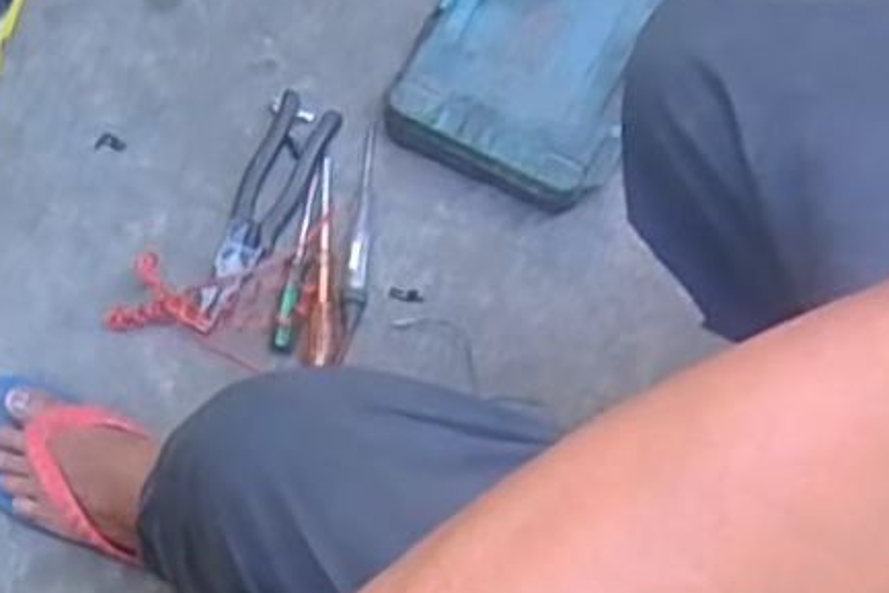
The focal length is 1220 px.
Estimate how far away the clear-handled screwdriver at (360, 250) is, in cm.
101.2
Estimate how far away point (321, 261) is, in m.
0.986
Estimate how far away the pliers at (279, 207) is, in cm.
102.3
